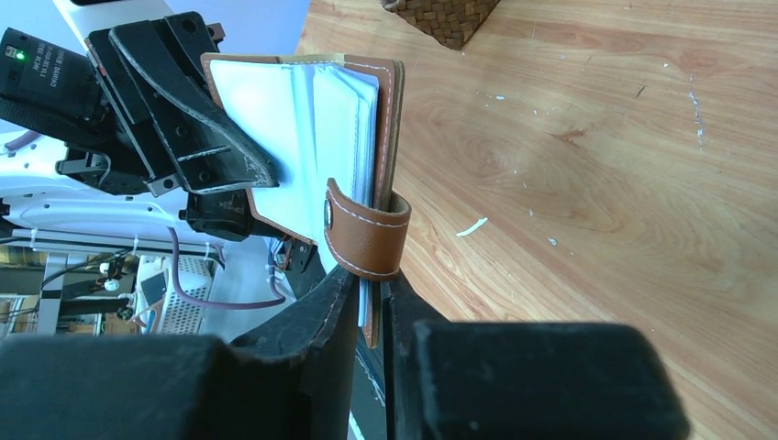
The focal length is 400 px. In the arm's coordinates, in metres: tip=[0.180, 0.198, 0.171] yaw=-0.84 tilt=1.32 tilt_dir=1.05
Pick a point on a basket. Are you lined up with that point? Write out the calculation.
Basket: at (450, 18)
Spot straight below the gripper: (576, 291)
Gap right in the picture ≈ -0.055 m
Gap up in the picture ≈ 0.229 m
Picture right, in the arm's axes = (cos(yaw), sin(yaw)) = (cos(-0.84), sin(-0.84)) = (0.667, -0.745)
Picture up, in the arm's axes = (-sin(yaw), cos(yaw)) = (0.745, 0.667)
Move = gap right × picture right + gap up × picture up = -0.055 × (0.667, -0.745) + 0.229 × (0.745, 0.667) = (0.134, 0.194) m
New position = tip + move = (0.180, 0.198) + (0.134, 0.194) = (0.314, 0.392) m
Length of the move = √(0.134² + 0.194²) = 0.236 m
Lined up (within 0.02 m)? 0.236 ≥ 0.02, so no
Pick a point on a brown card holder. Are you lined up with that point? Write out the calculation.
Brown card holder: at (365, 231)
Spot straight below the gripper: (576, 291)
Gap right in the picture ≈ 0.025 m (as if seen from straight overhead; perspective puts the point's pixel left of the landing spot)
Gap up in the picture ≈ 0.006 m
Picture right, in the arm's axes = (cos(yaw), sin(yaw)) = (cos(-0.84), sin(-0.84)) = (0.667, -0.745)
Picture up, in the arm's axes = (-sin(yaw), cos(yaw)) = (0.745, 0.667)
Move = gap right × picture right + gap up × picture up = 0.025 × (0.667, -0.745) + 0.006 × (0.745, 0.667) = (0.021, -0.015) m
New position = tip + move = (0.180, 0.198) + (0.021, -0.015) = (0.201, 0.183) m
Length of the move = √(0.021² + (-0.015)²) = 0.026 m
Lined up (within 0.02 m)? 0.026 ≥ 0.02, so no
